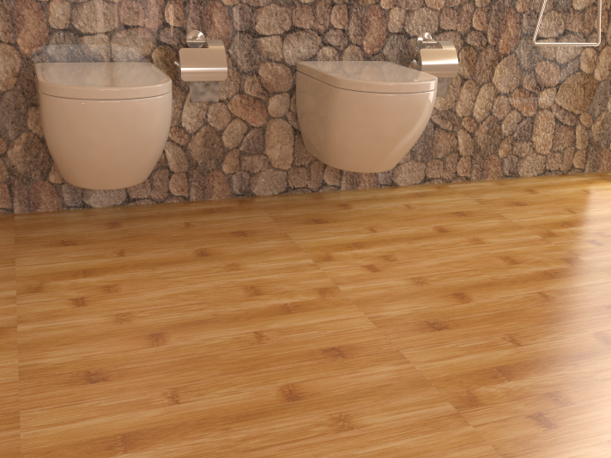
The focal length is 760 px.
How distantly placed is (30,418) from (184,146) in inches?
54.6

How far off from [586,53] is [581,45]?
179 mm

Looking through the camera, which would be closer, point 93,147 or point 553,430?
point 553,430

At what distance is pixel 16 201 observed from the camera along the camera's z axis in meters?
2.58

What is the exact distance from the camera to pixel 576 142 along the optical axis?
3305mm

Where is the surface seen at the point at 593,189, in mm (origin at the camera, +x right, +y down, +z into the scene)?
(1210, -164, 3157)

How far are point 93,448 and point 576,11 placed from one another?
259cm

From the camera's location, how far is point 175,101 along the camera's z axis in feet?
8.69

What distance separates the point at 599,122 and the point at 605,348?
1757 mm

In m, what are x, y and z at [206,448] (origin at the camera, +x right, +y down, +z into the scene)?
(-0.18, 0.41, 1.42)

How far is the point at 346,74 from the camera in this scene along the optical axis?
97.9 inches

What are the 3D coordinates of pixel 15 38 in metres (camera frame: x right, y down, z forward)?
(-0.91, -0.60, 2.41)

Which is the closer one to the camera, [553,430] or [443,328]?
[553,430]

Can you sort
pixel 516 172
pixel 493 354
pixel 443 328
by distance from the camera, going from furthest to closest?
1. pixel 516 172
2. pixel 443 328
3. pixel 493 354

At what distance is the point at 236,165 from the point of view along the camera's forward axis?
9.19 feet

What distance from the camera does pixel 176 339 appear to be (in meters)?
1.81

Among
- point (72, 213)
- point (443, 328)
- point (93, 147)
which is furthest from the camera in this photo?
point (72, 213)

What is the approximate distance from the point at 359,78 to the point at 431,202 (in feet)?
2.29

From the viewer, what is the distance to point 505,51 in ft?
9.94

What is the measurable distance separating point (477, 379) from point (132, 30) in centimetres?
161

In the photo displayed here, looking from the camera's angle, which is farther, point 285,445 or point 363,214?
point 363,214

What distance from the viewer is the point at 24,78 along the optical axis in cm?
246

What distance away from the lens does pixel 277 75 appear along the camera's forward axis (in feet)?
8.99
